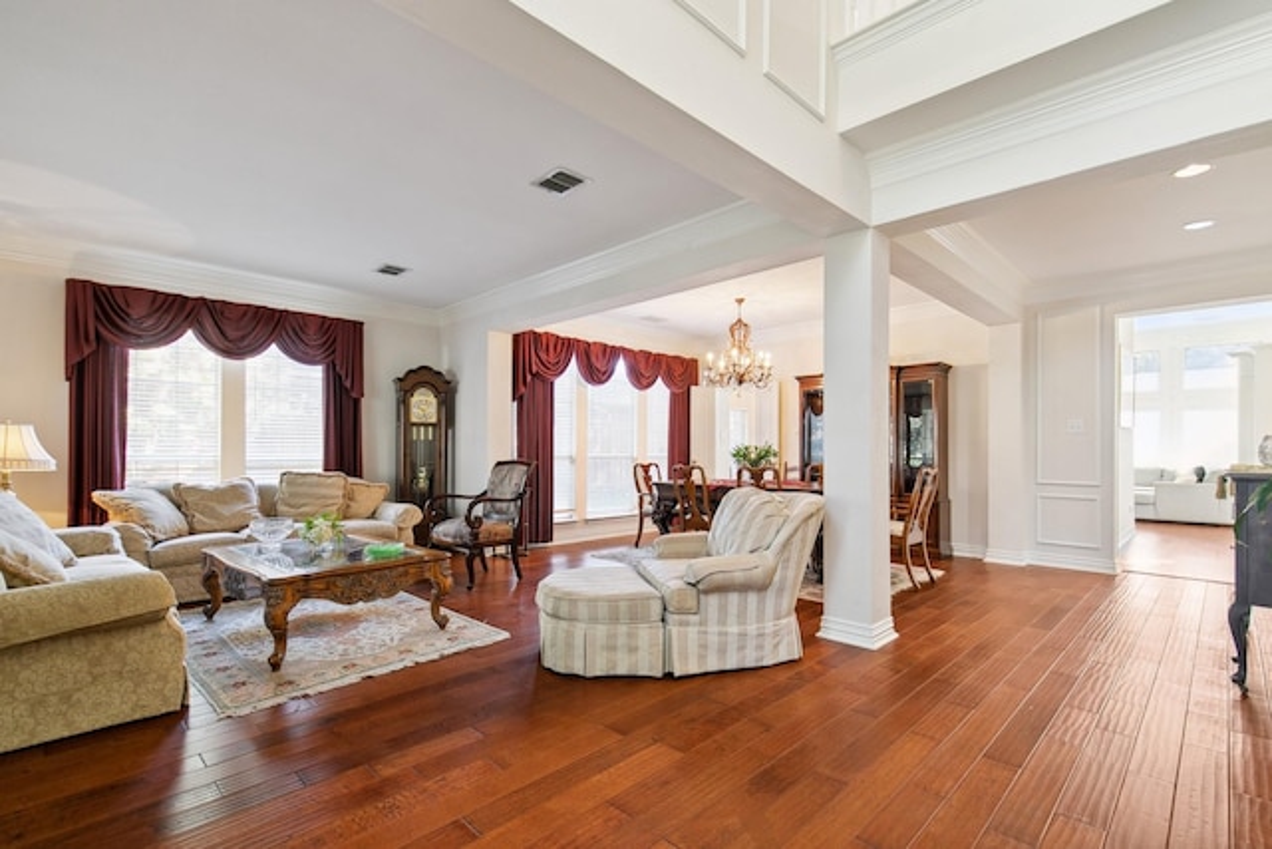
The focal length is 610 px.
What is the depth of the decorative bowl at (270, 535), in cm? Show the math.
Edges: (246, 532), (293, 532)
Actual size ≈ 28.0 cm
Size in pixels = 293 - 246 = 47 px
Distance = focal length · actual size / size in pixels = 610 · 28.0 / 47 = 363.4 cm
